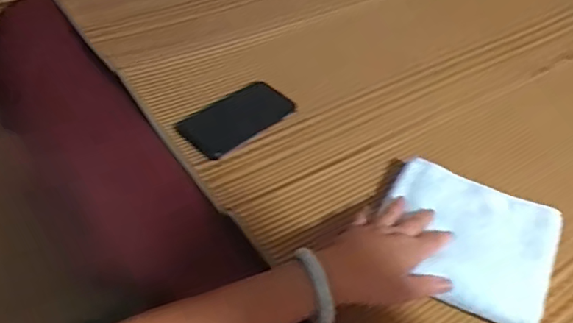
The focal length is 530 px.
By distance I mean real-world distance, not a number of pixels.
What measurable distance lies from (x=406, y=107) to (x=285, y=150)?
209 mm

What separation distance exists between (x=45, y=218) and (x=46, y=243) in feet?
0.163

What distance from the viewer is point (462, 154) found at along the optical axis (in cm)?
74.4

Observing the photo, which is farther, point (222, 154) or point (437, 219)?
point (222, 154)

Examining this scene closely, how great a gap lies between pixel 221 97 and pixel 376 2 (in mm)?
378

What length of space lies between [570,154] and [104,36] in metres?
0.716

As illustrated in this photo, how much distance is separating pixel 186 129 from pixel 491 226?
1.312ft

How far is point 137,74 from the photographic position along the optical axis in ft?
2.537

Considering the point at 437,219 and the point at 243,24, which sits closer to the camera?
the point at 437,219

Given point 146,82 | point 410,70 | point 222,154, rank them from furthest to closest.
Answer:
1. point 410,70
2. point 146,82
3. point 222,154

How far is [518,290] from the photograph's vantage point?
1.820 feet

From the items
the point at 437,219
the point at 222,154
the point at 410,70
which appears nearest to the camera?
the point at 437,219

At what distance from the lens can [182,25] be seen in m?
0.873

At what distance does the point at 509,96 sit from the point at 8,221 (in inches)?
38.52

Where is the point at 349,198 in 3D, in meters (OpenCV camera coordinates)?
(0.079, 0.046, 0.665)

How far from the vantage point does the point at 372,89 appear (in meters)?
0.803

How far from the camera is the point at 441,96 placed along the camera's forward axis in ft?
2.691

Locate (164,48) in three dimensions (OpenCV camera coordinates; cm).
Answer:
(-18.8, -17.3, 81.4)

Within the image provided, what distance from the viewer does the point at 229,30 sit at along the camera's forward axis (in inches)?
35.22

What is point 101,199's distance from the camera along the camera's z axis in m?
1.007

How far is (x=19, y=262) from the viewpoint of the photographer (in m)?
1.051

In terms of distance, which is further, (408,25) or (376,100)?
(408,25)

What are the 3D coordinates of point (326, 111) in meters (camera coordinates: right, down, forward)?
(0.057, -0.072, 0.760)
